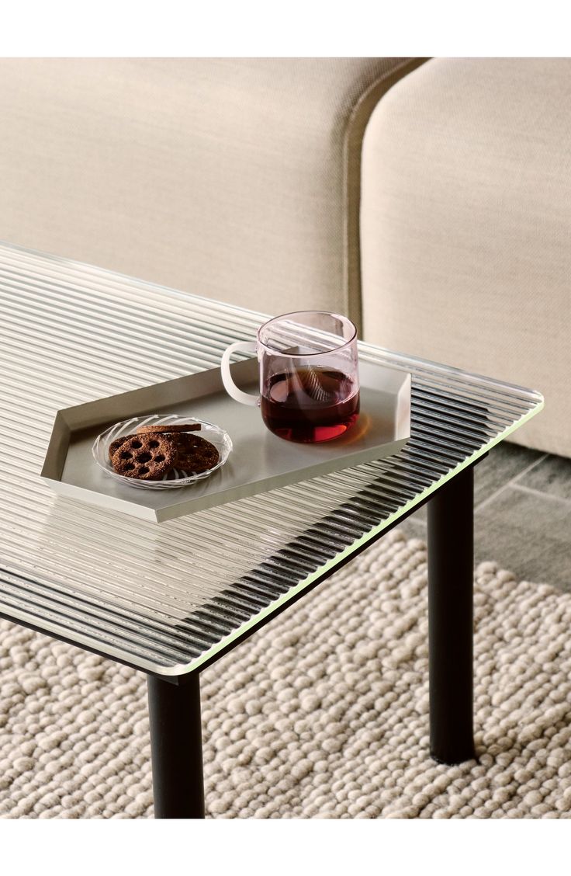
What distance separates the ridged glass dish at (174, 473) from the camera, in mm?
Seen from the camera, the ridged glass dish at (174, 473) lies at a depth of 1559 mm.
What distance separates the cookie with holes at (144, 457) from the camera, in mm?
Seen from the camera, the cookie with holes at (144, 457) lies at a depth of 1564 mm.
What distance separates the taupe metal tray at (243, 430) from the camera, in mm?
Seen from the camera, the taupe metal tray at (243, 430) lies at a depth of 1642 mm.
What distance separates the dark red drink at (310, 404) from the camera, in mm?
Seen from the camera, the dark red drink at (310, 404) lies at a depth of 1594 mm.
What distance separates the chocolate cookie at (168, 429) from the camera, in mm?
Seen from the camera, the chocolate cookie at (168, 429) lies at a depth of 1603 mm.
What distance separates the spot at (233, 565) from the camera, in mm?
Seen from the camera, the spot at (233, 565) lies at a depth of 1493 mm.
